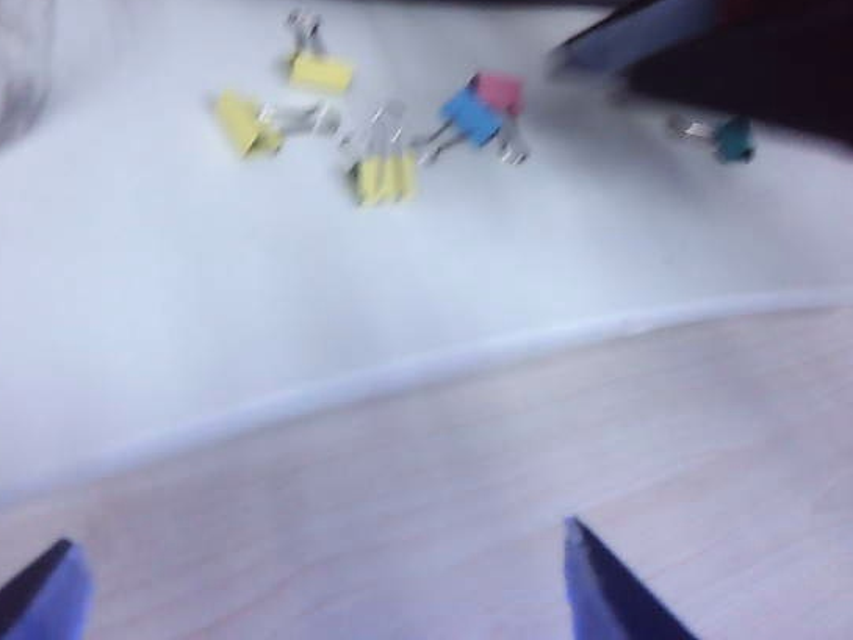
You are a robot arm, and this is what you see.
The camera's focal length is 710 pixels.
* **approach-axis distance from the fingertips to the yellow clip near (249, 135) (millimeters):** 188
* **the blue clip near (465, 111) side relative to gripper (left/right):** right
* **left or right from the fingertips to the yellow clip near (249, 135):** left
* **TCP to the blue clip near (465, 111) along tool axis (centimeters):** 25.1
